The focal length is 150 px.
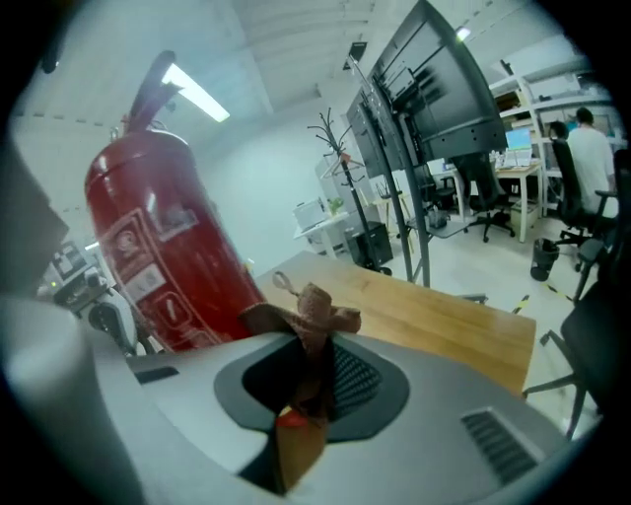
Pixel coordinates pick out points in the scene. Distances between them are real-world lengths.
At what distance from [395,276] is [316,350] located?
5.172ft

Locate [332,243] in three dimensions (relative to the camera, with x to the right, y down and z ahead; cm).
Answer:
(31.3, -12.8, 258.1)

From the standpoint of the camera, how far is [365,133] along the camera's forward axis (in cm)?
89.2

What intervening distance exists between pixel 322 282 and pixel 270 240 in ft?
7.171

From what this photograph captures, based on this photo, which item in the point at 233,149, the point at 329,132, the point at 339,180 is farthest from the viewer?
the point at 233,149

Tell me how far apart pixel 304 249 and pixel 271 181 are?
1.259 m

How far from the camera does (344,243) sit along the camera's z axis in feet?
7.073

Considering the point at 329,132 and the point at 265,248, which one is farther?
the point at 265,248

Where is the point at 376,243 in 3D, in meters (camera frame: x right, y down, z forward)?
(0.699, -0.084, 1.627)

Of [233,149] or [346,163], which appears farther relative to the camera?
[233,149]

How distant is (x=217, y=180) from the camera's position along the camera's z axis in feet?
7.147

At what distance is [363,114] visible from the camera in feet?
2.328

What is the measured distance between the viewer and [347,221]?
194.8 centimetres

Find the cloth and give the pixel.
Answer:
(307, 315)

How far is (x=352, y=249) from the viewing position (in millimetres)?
1859

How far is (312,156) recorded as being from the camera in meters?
2.174

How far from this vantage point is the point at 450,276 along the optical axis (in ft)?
3.446

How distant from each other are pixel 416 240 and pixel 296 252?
6.302ft
